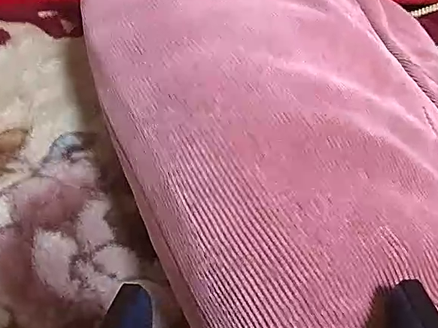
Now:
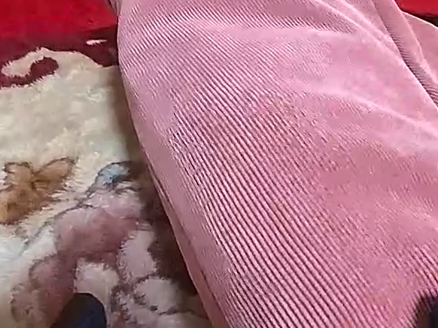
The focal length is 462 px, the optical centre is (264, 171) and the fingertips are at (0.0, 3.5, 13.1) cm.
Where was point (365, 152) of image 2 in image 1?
[334, 128]
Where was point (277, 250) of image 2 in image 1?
[244, 225]
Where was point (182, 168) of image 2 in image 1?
[147, 138]
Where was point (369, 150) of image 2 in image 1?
[338, 126]
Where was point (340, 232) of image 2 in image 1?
[307, 208]
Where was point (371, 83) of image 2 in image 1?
[340, 57]
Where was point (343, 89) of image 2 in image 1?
[312, 63]
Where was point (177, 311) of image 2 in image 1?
[136, 279]
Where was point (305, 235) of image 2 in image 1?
[272, 210]
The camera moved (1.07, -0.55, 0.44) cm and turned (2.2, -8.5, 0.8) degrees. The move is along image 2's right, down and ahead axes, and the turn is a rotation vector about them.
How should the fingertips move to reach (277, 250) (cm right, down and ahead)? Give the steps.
In image 1: (244, 225)
Lens distortion: small
Without the rotation = (244, 225) rotated by (-2.2, 8.5, -0.8) degrees = (314, 243)
Parallax in x = 314 - 277 = 37 px
Pixels from centre = 314 - 264 = 50 px
Depth = (focal length × move right - pixels from centre × move ahead) / parallax = (462 × 1.07 - 50 × 0.44) / 37 = (494.34 - 22) / 37 = 472.34 / 37 = 12.8 cm
Right of the camera = (x - centre x) × depth / focal length = (277 - 264) × 12.8 / 462 = 0.4 cm
Down from the camera = (y - centre y) × depth / focal length = (250 - 171) × 12.8 / 462 = 2.2 cm
Offset = (right, down, depth) - fingertips = (0.4, 2.2, 12.8) - (0.0, 3.5, 13.1) = (0.4, -1.3, -0.3) cm
Is that point where the fingertips would close? maybe
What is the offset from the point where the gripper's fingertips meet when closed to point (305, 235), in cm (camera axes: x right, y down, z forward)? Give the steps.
In image 1: (272, 210)
Lens distortion: small
Without the rotation = (272, 210) rotated by (-2.2, 8.5, -0.8) degrees = (342, 228)
Parallax in x = 342 - 305 = 37 px
Pixels from centre = 342 - 264 = 78 px
Depth = (focal length × move right - pixels from centre × move ahead) / parallax = (462 × 1.07 - 78 × 0.44) / 37 = (494.34 - 34.32) / 37 = 460.02 / 37 = 12.4 cm
Right of the camera = (x - centre x) × depth / focal length = (305 - 264) × 12.4 / 462 = 1.1 cm
Down from the camera = (y - centre y) × depth / focal length = (235 - 171) × 12.4 / 462 = 1.7 cm
Offset = (right, down, depth) - fingertips = (1.1, 1.7, 12.4) - (0.0, 3.5, 13.1) = (1.1, -1.8, -0.7) cm
Is that point where the fingertips would close? no
